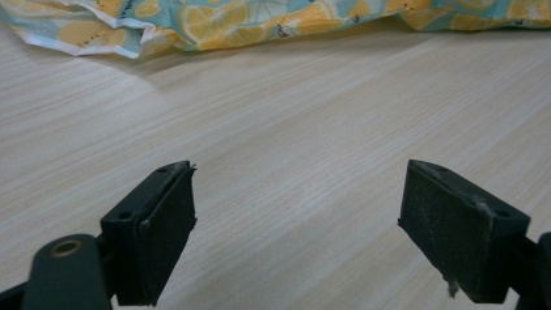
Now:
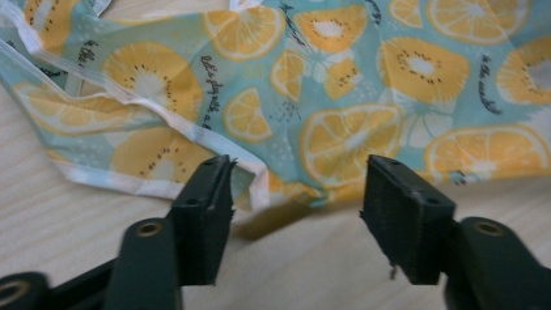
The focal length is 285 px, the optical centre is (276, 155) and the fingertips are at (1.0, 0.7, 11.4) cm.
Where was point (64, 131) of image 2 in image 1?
[23, 15]
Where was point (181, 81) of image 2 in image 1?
out of view
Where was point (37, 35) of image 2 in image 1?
out of view
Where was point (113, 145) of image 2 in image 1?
[58, 26]
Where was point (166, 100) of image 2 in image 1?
[96, 4]
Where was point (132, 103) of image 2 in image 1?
[71, 5]
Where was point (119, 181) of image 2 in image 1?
[64, 46]
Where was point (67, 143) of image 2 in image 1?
[26, 21]
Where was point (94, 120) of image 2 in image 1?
[44, 10]
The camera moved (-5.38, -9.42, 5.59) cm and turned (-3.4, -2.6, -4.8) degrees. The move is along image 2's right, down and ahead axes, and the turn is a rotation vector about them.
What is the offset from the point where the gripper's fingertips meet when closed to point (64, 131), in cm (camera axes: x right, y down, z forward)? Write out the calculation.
Same point in image 1: (23, 15)
Lens distortion: small
With the camera's turn undone = (23, 15) rotated by (3.4, 2.6, 4.8) degrees = (50, -21)
Parallax in y = -21 - 131 = -152 px
Pixels from centre = -21 - 155 = -176 px
Depth = (focal length * move down - pixels from centre * move ahead) / parallax = (285 * (-9.42) - (-176) * 5.59) / (-152) = (-2684.7 - (-983.84)) / (-152) = -1700.86 / (-152) = 11.2 cm
Right of the camera = (x - centre x) * depth / focal length = (64 - 276) * 11.2 / 285 = -8.3 cm
Down from the camera = (y - centre y) * depth / focal length = (131 - 155) * 11.2 / 285 = -0.9 cm
Offset = (right, down, depth) - fingertips = (-8.3, -0.9, 11.2) - (1.0, 0.7, 11.4) = (-9.3, -1.6, -0.2) cm
Between the fingers? no
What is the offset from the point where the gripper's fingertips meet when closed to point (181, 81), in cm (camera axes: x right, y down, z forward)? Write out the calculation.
Same point in image 1: out of view, so can't triangulate
Depth: about 13.9 cm
Right of the camera = (x - centre x) * depth / focal length = (181 - 276) * 13.9 / 285 = -4.6 cm
Down from the camera = (y - centre y) * depth / focal length = (81 - 155) * 13.9 / 285 = -3.6 cm
Offset = (right, down, depth) - fingertips = (-4.6, -3.6, 13.9) - (1.0, 0.7, 11.4) = (-5.6, -4.3, 2.5) cm
Between the fingers? no
